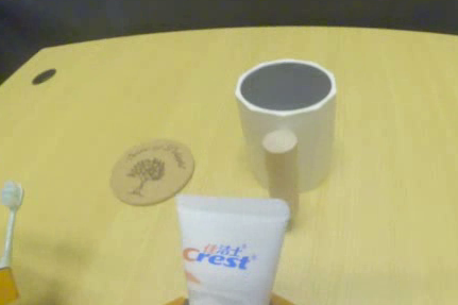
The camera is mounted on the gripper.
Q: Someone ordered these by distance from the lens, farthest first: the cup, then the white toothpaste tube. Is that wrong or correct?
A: Correct
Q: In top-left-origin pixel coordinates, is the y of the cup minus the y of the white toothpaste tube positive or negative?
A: Negative
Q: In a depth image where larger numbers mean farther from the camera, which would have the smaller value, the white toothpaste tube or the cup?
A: The white toothpaste tube
